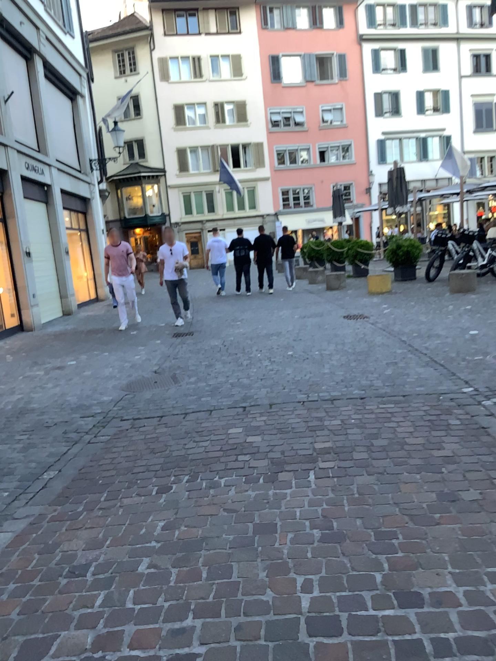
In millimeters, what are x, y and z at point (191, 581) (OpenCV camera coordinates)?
(-211, 977, 2096)

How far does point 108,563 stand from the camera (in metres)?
2.31

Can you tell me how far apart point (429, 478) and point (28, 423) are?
10.6ft

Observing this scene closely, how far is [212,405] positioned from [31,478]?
1511 mm

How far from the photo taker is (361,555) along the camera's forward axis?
2.13 m

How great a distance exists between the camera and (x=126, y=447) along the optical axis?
148 inches

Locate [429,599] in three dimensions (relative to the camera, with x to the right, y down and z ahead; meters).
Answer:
(0.61, 0.92, 1.85)

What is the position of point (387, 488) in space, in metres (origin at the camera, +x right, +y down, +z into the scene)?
(0.68, 0.80, 2.68)

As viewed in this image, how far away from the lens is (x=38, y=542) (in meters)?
2.58

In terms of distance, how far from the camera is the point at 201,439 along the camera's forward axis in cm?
371

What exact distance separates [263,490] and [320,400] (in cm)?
156

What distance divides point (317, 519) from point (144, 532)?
79 cm

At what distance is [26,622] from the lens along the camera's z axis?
78.7 inches

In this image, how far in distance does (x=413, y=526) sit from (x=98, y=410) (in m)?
3.11

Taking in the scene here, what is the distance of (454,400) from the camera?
3955 millimetres

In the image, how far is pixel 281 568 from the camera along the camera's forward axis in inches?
82.7

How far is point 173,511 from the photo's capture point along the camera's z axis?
2.69 metres
